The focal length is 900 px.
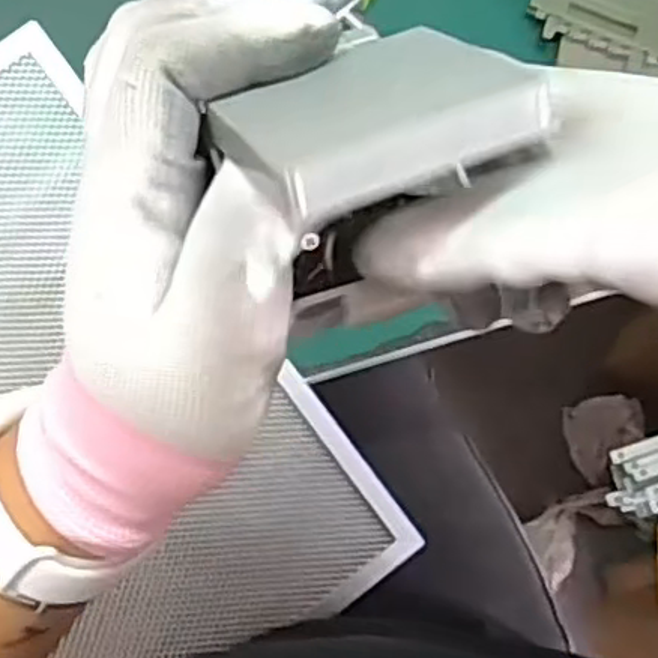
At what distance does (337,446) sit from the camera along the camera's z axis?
48.4 centimetres

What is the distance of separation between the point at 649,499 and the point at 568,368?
0.59m

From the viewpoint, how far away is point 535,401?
1296 millimetres

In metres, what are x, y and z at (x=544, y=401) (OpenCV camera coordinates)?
(0.293, 0.097, 1.289)

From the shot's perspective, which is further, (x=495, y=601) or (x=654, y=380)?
(x=654, y=380)

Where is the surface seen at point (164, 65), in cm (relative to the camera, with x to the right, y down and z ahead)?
(-3.7, -6.0, 19.8)

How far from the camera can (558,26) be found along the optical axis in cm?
53.8

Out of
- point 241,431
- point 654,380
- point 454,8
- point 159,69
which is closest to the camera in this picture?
point 159,69

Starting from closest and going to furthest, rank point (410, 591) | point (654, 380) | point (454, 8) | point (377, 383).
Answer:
point (454, 8) < point (410, 591) < point (377, 383) < point (654, 380)

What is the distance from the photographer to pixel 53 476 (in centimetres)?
24.5

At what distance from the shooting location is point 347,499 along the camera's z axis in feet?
1.61

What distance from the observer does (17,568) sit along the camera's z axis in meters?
0.25

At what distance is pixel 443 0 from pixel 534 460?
868mm

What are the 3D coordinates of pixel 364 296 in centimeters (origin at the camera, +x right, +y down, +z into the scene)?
(0.8, -0.8, 22.4)

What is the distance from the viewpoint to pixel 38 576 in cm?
24.8

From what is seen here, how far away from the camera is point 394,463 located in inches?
24.77

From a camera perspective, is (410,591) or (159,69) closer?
(159,69)

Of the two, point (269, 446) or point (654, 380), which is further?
point (654, 380)

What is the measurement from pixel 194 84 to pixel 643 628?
3.740 feet

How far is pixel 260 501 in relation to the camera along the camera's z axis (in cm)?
48.1

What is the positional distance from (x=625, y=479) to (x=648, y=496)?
22 mm

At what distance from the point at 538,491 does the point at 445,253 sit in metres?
1.14
